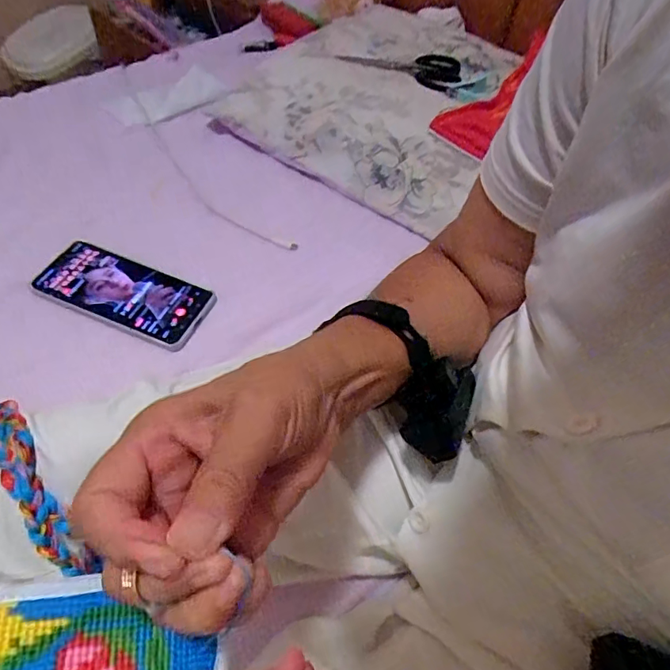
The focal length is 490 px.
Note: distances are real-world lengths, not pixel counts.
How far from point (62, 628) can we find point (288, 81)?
0.668m

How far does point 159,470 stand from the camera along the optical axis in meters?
0.183

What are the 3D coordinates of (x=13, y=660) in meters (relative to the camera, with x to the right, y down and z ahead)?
(-0.109, 0.111, 0.166)

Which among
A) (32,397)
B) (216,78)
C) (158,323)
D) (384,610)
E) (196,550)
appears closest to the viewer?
(196,550)

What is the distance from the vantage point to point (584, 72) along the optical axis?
234 millimetres

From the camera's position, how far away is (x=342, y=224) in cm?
59.0

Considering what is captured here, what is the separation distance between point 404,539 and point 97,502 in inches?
8.33

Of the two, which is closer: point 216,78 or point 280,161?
point 280,161

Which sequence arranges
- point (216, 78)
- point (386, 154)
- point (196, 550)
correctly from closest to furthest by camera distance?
1. point (196, 550)
2. point (386, 154)
3. point (216, 78)

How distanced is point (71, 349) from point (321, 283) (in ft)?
0.811

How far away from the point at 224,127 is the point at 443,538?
0.588 metres

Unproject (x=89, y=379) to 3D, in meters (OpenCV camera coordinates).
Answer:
(-0.215, 0.039, 0.429)

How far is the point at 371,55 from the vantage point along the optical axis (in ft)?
2.396

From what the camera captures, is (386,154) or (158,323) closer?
(158,323)

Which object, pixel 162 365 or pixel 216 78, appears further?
pixel 216 78

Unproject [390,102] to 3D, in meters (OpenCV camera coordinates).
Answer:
(0.076, -0.316, 0.664)

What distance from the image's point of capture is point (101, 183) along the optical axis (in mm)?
569

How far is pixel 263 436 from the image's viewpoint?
18.2 centimetres

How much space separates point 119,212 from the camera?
0.561 meters

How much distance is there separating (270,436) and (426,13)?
0.939m

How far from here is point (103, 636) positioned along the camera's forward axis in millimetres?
182

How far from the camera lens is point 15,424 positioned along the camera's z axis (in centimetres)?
31.5

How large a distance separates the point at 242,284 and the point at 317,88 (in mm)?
317
